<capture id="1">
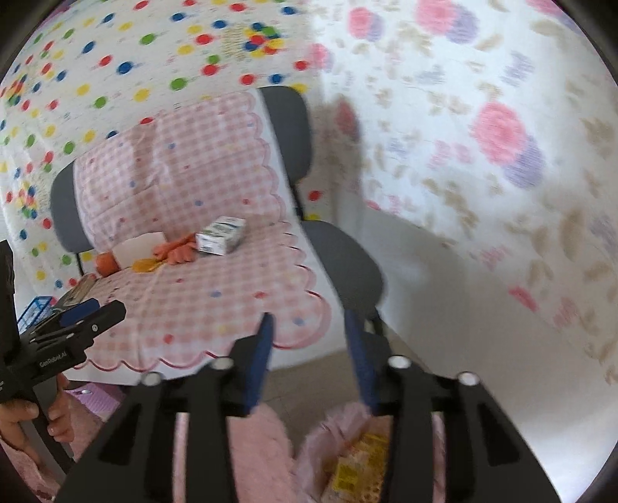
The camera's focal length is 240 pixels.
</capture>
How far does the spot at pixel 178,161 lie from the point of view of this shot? 0.464 meters.
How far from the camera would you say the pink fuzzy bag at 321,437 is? 0.315 meters.
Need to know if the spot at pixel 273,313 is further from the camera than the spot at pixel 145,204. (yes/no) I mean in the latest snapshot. No.
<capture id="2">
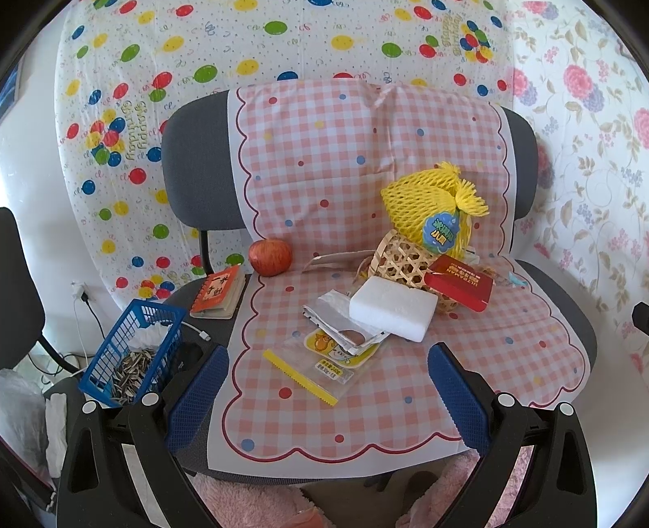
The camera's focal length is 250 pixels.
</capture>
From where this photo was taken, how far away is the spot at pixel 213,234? 0.614 meters.
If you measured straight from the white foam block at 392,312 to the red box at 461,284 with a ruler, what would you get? 0.089 meters.
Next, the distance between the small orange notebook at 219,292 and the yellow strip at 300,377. 0.210 meters.
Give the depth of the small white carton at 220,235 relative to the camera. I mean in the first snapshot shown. 0.471 meters.
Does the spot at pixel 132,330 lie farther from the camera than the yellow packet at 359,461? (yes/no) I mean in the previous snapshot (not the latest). No.
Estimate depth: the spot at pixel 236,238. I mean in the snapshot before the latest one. 0.491 meters.
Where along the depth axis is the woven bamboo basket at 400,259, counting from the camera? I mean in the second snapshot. 0.336 meters.
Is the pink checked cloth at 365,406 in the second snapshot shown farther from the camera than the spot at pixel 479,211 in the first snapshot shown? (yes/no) No.
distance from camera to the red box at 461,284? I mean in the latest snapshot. 0.247 meters.
